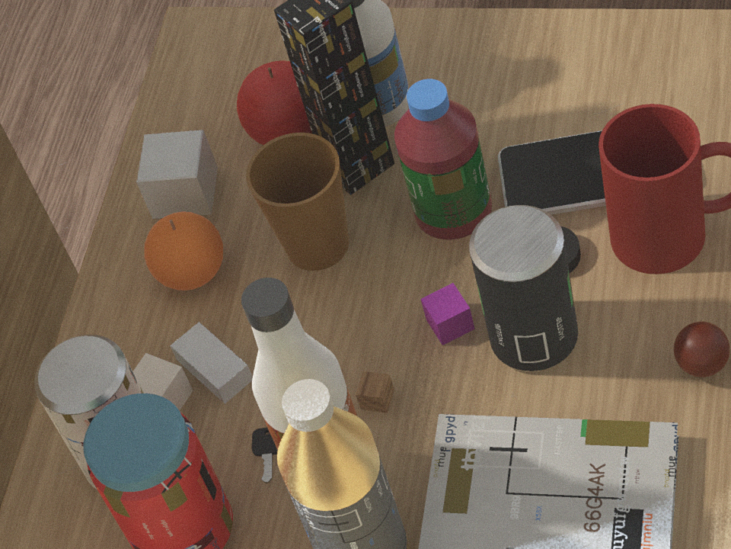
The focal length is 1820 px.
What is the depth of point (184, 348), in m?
1.38
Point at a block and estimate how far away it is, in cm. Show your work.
Position in the image: (212, 362)
Edges: (182, 335), (241, 389)
Apparent size = √((241 − 182)² + (389 − 335)²) = 80 px
Physical size ≈ 6.4 cm
Distance = focal length × physical size ÷ apparent size = 1820 × 6.4 ÷ 80 = 145.6 cm
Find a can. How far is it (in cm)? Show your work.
Position in the image: (525, 287)
Edges: (480, 298), (569, 278)
Apparent size = √((569 − 480)² + (298 − 278)²) = 91 px
Physical size ≈ 6.5 cm
Distance = focal length × physical size ÷ apparent size = 1820 × 6.5 ÷ 91 = 130.0 cm
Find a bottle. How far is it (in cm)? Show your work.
Position in the image: (336, 474)
Edges: (287, 487), (379, 456)
Apparent size = √((379 − 287)² + (487 − 456)²) = 97 px
Physical size ≈ 6.2 cm
Distance = focal length × physical size ÷ apparent size = 1820 × 6.2 ÷ 97 = 116.3 cm
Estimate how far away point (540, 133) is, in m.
1.47
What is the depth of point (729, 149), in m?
1.31
